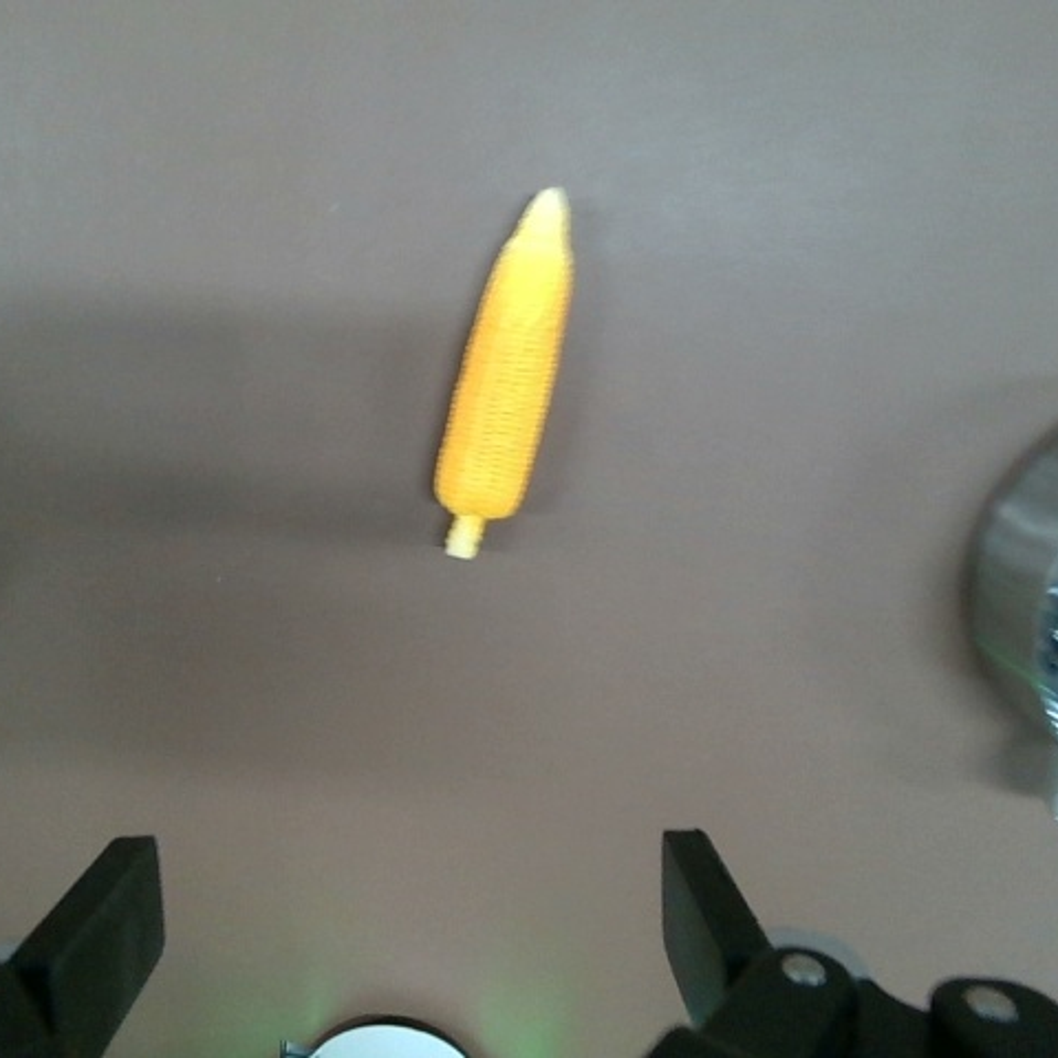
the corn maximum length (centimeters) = 21.2
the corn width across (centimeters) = 5.0
